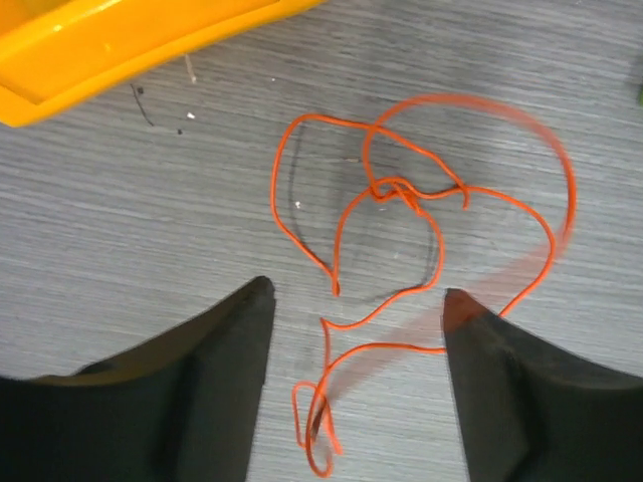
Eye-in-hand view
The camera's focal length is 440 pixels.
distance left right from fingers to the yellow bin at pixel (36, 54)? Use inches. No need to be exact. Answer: Left 4 inches
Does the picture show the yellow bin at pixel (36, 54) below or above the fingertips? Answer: Above
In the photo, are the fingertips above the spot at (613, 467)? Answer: Yes
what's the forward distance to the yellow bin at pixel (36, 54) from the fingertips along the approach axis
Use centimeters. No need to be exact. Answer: About 4 centimeters
